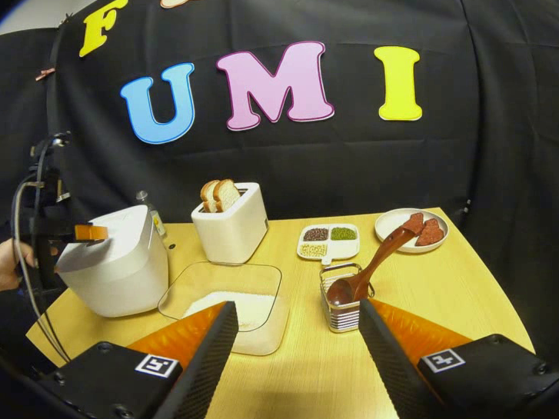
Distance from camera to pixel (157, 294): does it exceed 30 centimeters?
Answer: Yes
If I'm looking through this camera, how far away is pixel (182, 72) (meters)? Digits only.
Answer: 0.69
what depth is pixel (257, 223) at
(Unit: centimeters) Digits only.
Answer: 68
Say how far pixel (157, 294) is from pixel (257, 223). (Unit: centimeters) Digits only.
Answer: 35
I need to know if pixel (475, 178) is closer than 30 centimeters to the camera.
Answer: No
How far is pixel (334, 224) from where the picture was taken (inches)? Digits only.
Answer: 28
